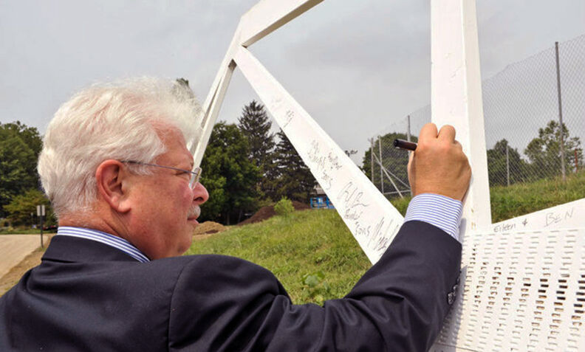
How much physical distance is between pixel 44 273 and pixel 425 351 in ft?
2.74

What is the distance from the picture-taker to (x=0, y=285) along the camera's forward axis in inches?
500

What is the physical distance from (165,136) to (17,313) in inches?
19.9

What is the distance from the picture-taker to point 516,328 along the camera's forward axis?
32.9 inches

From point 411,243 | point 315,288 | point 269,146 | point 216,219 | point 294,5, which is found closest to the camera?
point 411,243

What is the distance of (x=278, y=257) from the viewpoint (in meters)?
5.28

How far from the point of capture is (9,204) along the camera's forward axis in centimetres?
3556

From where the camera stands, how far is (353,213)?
142 cm

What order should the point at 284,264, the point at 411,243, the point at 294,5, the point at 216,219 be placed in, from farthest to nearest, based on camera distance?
1. the point at 216,219
2. the point at 284,264
3. the point at 294,5
4. the point at 411,243

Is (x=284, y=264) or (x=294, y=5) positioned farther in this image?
(x=284, y=264)

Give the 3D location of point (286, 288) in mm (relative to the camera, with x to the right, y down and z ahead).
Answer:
(-48, 970, 3652)

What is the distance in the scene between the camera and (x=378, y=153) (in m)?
10.3

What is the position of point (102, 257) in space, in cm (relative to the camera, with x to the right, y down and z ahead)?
(-42, 18, 93)

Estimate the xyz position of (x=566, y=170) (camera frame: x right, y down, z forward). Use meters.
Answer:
(3.28, -0.07, 5.07)

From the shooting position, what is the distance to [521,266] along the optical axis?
2.81ft

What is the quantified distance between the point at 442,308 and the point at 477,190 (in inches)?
12.2

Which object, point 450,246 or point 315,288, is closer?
point 450,246

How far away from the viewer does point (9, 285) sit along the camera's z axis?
12.1 metres

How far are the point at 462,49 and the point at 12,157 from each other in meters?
44.0

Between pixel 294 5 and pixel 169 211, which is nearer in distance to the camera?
pixel 169 211

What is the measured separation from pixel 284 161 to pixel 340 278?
39.3 m

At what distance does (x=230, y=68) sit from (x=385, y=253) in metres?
2.21

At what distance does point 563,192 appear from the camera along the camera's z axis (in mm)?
4312
